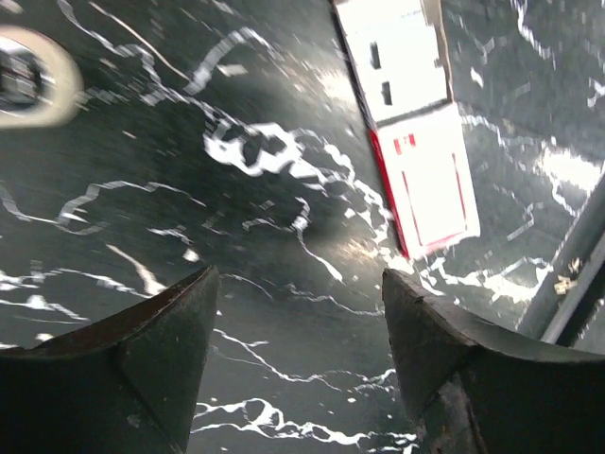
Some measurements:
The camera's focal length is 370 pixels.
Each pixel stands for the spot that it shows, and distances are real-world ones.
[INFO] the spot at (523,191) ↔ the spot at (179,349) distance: 0.186 m
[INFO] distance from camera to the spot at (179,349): 0.105 m
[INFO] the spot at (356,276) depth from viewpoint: 0.201 m
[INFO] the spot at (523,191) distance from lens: 0.195 m
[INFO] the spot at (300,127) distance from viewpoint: 0.172 m
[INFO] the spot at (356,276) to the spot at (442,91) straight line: 0.101 m
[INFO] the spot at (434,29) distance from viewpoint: 0.162 m
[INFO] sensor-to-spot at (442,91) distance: 0.165 m
